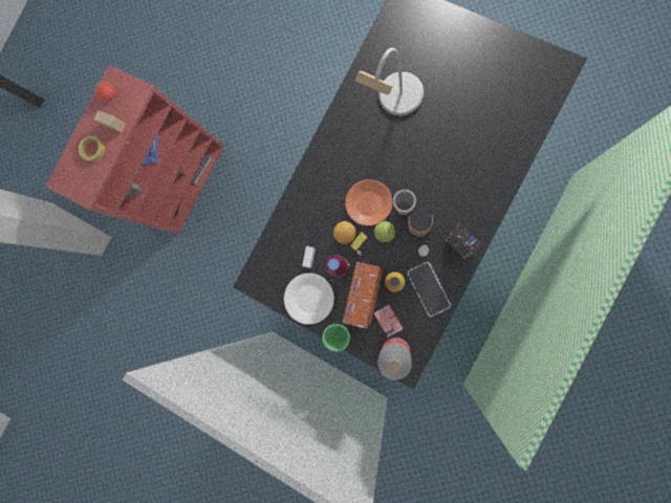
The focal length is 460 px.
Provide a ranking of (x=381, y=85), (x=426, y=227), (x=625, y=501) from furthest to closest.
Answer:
1. (x=625, y=501)
2. (x=426, y=227)
3. (x=381, y=85)

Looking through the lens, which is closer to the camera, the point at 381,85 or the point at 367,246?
the point at 381,85

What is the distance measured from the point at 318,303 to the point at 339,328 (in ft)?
0.342

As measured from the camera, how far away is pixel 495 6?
96.84 inches

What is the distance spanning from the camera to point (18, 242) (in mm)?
2064

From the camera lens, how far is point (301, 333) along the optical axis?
244.6cm

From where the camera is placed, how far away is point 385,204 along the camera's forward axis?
1484 millimetres

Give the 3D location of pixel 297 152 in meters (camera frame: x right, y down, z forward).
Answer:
(-0.209, -0.541, 2.541)

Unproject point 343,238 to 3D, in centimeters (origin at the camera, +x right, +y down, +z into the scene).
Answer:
(2.4, -4.1, 144.5)

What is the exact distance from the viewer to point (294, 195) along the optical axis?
1.540 meters

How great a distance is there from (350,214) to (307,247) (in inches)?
6.86

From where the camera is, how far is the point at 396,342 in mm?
1316

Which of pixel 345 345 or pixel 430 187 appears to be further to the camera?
pixel 430 187

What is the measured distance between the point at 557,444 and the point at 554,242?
3.256ft

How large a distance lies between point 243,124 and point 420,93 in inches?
54.11

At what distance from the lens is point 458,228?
1284mm

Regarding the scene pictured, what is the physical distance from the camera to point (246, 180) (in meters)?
2.567

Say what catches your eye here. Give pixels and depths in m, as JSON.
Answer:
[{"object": "bottle", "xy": [338, 266], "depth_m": 1.333}, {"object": "plate", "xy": [368, 202], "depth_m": 1.498}, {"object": "cup", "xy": [336, 337], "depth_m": 1.473}]
